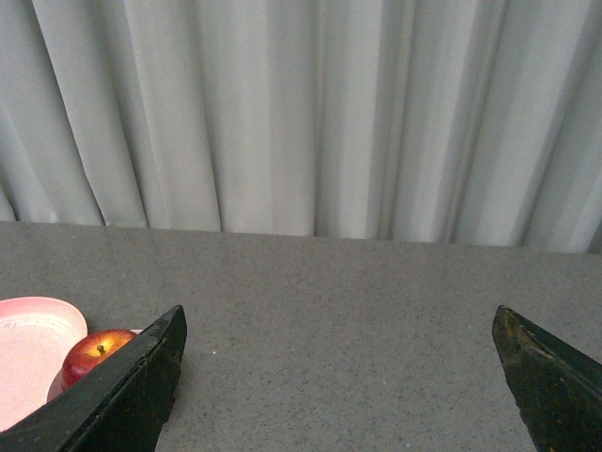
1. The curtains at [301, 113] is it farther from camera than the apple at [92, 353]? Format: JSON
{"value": true}
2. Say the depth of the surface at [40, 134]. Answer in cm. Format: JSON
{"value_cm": 61.8}
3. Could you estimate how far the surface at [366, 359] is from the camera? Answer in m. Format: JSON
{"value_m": 0.448}
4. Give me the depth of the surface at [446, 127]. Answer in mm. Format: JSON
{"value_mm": 580}
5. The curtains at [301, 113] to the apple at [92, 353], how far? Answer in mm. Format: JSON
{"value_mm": 427}
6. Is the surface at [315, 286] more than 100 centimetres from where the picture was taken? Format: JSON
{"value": false}
